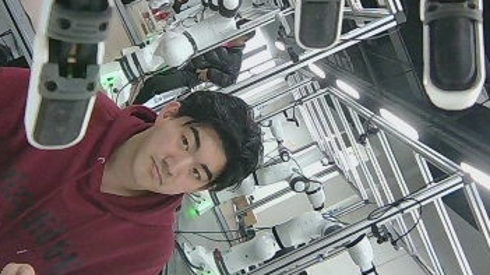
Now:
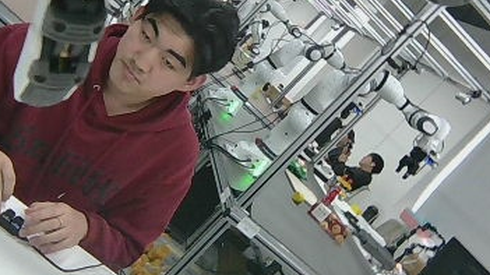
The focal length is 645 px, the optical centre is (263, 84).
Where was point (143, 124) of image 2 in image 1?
[128, 211]
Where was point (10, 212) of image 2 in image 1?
out of view
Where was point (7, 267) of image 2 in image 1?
out of view
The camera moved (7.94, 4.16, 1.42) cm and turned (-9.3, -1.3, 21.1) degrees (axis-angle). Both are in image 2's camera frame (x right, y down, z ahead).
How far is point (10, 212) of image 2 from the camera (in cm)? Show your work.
Same point in image 1: out of view, so can't triangulate
Depth ≈ 111.0 cm
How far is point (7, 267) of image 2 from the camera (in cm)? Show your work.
Same point in image 1: out of view, so can't triangulate
Depth ≈ 100.5 cm
